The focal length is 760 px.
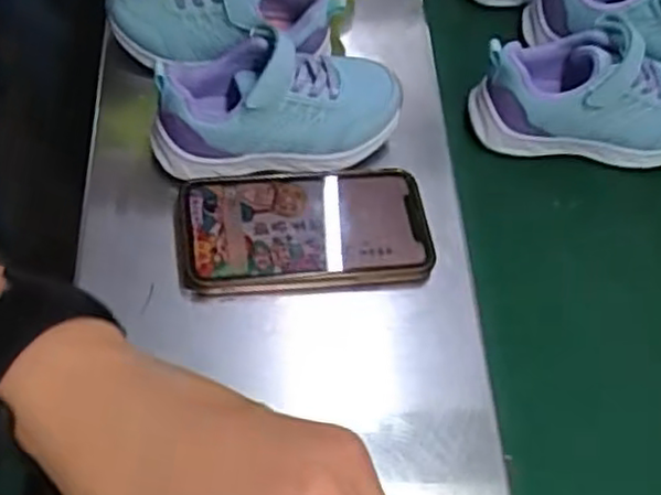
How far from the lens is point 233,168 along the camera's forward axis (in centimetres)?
47.8

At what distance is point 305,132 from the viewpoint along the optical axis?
0.478m

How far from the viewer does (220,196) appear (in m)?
0.469

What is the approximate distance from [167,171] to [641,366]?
326mm

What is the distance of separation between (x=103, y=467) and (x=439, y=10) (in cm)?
56.2

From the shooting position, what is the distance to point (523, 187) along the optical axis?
0.577 m

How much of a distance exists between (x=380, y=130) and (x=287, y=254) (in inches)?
4.23

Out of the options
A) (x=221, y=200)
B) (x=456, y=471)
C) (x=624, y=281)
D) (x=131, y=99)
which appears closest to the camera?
(x=456, y=471)

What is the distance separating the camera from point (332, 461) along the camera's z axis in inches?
7.72

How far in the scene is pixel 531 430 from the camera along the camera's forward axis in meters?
0.479

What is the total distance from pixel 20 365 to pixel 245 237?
24.9 centimetres

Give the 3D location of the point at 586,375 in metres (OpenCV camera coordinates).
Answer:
(0.161, 0.081, 0.503)

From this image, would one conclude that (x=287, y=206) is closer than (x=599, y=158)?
Yes

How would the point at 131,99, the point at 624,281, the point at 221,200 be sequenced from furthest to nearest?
the point at 131,99
the point at 624,281
the point at 221,200

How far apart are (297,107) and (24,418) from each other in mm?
295

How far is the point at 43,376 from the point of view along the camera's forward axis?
0.215 metres

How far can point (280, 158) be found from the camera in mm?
485

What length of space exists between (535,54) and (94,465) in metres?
0.465

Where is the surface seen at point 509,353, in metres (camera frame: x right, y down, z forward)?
(0.117, 0.070, 0.518)

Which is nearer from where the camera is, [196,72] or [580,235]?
[196,72]

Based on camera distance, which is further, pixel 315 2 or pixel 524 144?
pixel 524 144

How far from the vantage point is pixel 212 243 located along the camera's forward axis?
450mm

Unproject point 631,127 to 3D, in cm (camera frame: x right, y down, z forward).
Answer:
(21.0, -8.5, 55.8)
